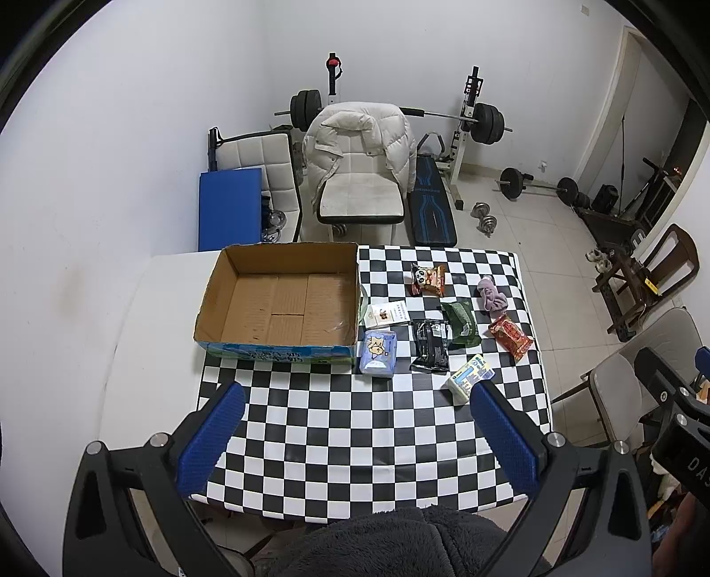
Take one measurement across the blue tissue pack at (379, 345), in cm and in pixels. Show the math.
True size ≈ 10.1 cm
Edges: (375, 376), (382, 329)
Apparent size = √((382 − 375)² + (376 − 329)²) = 48 px
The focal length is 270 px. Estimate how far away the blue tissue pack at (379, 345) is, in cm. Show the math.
Depth = focal length × true size ÷ apparent size = 270 × 10.1 ÷ 48 = 56.8 cm
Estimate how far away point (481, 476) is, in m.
0.436
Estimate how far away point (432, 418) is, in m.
0.511
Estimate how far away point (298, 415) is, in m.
0.515
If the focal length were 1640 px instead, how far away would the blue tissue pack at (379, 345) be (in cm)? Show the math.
Depth = focal length × true size ÷ apparent size = 1640 × 10.1 ÷ 48 = 345.1 cm
